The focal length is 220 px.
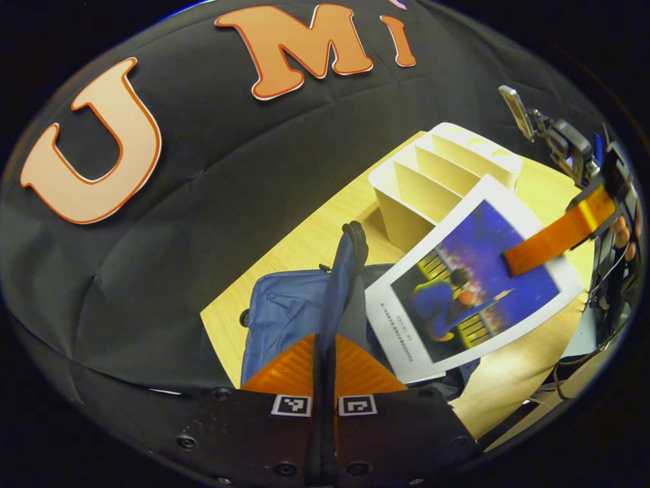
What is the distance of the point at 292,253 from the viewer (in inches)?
22.95

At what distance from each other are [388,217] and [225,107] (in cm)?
39.5

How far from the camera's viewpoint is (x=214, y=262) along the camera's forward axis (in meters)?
0.50

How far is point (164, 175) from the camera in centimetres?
29.1

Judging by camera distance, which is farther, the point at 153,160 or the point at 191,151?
the point at 191,151

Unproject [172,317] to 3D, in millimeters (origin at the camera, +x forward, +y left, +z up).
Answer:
(460, 421, -231)

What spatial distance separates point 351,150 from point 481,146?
1.232 ft

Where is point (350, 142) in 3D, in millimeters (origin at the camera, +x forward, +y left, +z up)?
(551, -74, 326)

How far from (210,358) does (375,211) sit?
0.69 m

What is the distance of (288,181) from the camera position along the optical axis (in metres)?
0.51

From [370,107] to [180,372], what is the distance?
1019 millimetres

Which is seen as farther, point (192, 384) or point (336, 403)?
point (192, 384)

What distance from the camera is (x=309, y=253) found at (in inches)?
22.27

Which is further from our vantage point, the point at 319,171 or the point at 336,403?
the point at 319,171

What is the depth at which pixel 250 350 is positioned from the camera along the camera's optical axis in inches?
10.81

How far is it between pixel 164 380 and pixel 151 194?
55.1cm

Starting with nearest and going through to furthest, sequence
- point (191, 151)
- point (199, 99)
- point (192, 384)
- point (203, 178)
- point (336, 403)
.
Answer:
point (336, 403)
point (199, 99)
point (191, 151)
point (203, 178)
point (192, 384)

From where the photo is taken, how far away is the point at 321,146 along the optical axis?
49.6 centimetres

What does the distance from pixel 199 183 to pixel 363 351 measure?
413mm

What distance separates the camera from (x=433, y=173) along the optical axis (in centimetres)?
42.2

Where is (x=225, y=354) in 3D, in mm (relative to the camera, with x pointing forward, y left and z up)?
(448, 254, -325)

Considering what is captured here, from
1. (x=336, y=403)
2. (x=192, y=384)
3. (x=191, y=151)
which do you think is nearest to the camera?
(x=336, y=403)

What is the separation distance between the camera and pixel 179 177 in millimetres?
316
